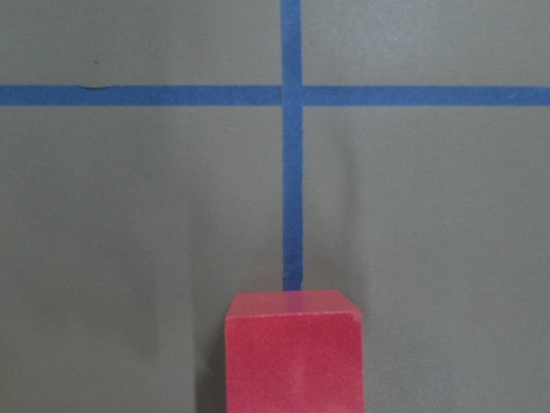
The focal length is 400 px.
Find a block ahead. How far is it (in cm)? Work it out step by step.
Pixel: (295, 346)
Endpoints: (226, 354), (361, 350)
Apparent size = √((361 - 226)² + (354 - 350)²) = 135 px
Physical size ≈ 4.8 cm
Depth = focal length × physical size / apparent size = 400 × 4.8 / 135 = 14.2 cm
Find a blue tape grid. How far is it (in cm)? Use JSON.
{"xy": [290, 95], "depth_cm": 19.7}
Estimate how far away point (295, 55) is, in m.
0.198
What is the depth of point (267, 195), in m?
0.196
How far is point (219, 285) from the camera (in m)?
0.194
